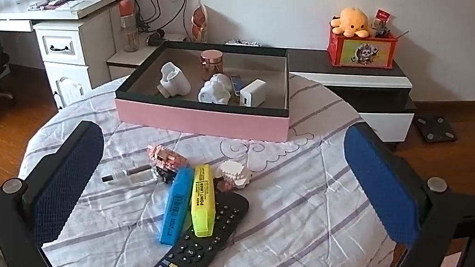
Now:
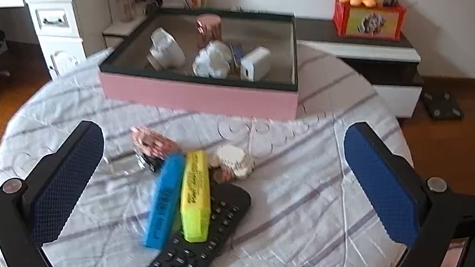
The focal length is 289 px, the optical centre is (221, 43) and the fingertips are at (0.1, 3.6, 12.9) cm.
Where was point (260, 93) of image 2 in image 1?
[257, 117]
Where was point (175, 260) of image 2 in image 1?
[186, 252]
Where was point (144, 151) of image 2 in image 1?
[158, 165]
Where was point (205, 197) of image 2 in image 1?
[211, 201]
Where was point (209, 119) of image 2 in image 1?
[213, 140]
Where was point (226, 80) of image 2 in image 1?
[226, 106]
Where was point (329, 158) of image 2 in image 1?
[315, 172]
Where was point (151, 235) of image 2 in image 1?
[165, 233]
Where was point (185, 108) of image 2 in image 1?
[192, 131]
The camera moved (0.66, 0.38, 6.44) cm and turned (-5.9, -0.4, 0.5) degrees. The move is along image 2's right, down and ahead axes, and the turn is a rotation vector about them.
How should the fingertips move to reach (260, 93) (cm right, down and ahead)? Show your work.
In image 1: (257, 117)
Lens distortion: small
With the camera's turn undone = (257, 117) rotated by (5.9, 0.4, -0.5) degrees = (259, 86)
Parallax in y = 86 - 93 = -7 px, too small to triangulate
Depth by eye ~ 35.0 cm
Right of the camera ~ 4.8 cm
Down from the camera ~ 6.2 cm
Offset = (right, down, depth) - fingertips = (4.8, 6.2, 35.0) - (0.1, 3.6, 12.9) = (4.7, 2.6, 22.1) cm
Between the fingers? no
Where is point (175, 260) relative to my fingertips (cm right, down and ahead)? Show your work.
In image 1: (186, 252)
Lens distortion: large, but it mostly cancels out here
With the camera's turn undone = (186, 252) rotated by (5.9, 0.4, -0.5) degrees = (192, 210)
Parallax in y = 210 - 260 = -50 px
Pixels from centre = 210 - 43 = 167 px
Depth = (focal length * move down - pixels from centre * move ahead) / parallax = (289 * 0.38 - 167 * 6.44) / (-50) = (109.82 - 1075.48) / (-50) = -965.66 / (-50) = 19.3 cm
Right of the camera ~ -4.0 cm
Down from the camera ~ 18.5 cm
Offset = (right, down, depth) - fingertips = (-4.0, 18.5, 19.3) - (0.1, 3.6, 12.9) = (-4.1, 14.9, 6.4) cm
Between the fingers? no
